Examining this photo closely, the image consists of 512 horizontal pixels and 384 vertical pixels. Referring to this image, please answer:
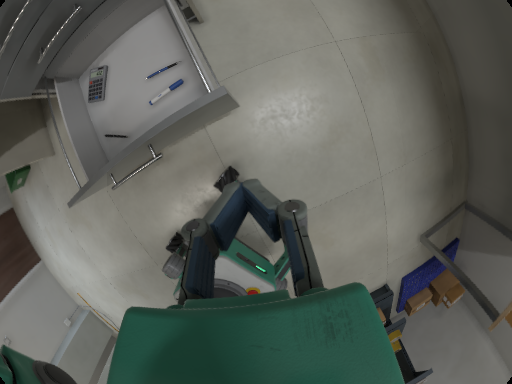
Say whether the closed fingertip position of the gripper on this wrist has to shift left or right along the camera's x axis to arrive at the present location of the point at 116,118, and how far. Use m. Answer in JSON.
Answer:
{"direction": "left", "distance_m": 0.514}

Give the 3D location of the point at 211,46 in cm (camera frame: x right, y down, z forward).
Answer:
(-18.5, -60.5, 61.5)

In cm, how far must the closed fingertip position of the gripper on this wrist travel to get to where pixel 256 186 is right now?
1.6

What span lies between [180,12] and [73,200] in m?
0.684

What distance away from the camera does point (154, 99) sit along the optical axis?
51.2 cm

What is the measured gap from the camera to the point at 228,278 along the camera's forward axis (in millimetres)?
511

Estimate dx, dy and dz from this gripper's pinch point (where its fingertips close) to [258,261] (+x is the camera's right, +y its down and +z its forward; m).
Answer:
(0.015, 0.216, 0.454)

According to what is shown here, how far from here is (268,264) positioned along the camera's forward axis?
60.8 cm

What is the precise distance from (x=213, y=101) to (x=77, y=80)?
2.502 feet

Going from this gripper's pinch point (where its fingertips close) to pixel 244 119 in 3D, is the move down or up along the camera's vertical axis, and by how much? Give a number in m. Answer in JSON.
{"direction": "up", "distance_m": 0.300}

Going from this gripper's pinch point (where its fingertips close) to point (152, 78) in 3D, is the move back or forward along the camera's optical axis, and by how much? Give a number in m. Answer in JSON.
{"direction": "forward", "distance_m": 0.372}

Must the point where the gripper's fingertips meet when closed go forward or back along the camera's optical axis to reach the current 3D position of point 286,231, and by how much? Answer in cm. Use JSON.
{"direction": "back", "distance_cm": 4.6}

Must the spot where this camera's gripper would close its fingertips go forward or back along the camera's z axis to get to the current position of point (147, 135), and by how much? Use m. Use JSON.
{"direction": "forward", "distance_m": 0.206}

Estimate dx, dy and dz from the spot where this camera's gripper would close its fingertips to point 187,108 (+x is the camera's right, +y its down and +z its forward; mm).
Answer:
(-121, -163, 191)

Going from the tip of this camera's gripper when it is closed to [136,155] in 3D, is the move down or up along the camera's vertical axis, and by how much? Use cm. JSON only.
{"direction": "up", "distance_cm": 10.0}

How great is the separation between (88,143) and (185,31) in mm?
531

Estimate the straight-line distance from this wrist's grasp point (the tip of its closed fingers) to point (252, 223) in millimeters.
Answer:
785

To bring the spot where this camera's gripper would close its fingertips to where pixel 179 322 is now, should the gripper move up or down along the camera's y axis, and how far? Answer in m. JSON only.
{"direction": "down", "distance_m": 0.027}

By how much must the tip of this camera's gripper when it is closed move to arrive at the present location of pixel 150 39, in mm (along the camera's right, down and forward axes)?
(-364, -542, 315)

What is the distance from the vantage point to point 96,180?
365mm
